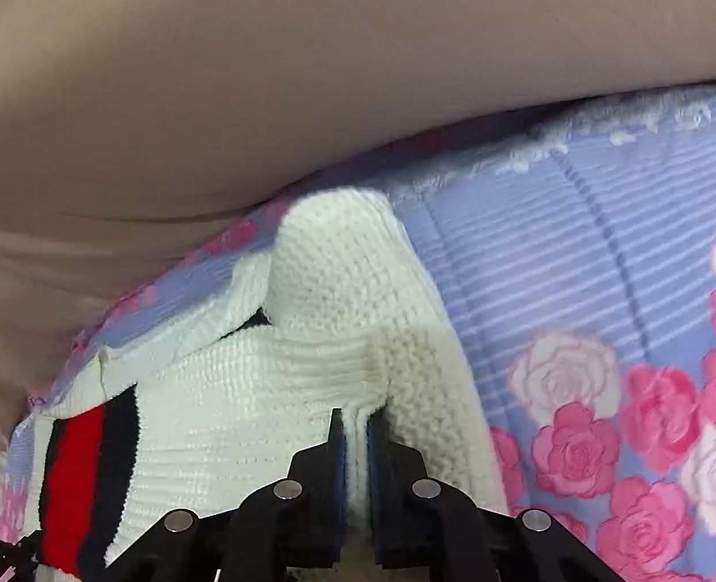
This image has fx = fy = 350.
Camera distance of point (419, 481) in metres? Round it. roughly 0.07 meters
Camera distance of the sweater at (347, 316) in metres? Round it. roughly 0.14 meters
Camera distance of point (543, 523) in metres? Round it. roughly 0.06 meters
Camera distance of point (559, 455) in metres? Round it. roughly 0.09 meters
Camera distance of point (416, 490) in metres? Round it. roughly 0.07 meters
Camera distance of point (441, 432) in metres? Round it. roughly 0.10 meters
